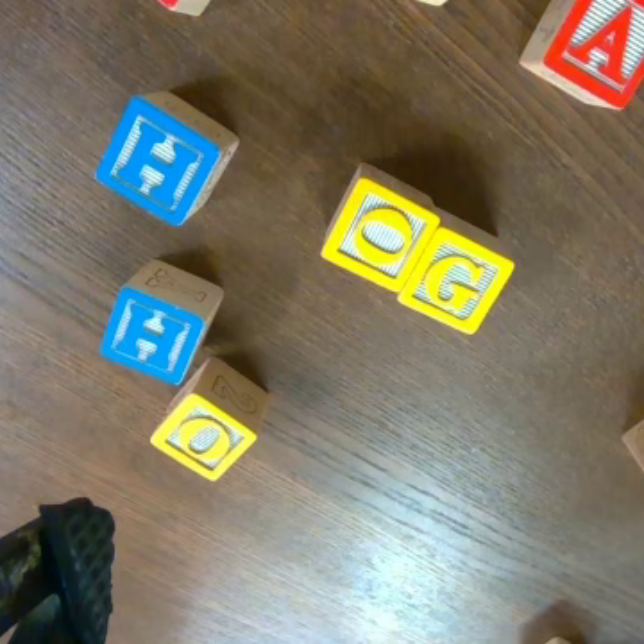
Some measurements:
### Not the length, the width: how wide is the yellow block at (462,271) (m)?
0.031 m.

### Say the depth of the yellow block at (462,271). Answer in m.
0.199 m.

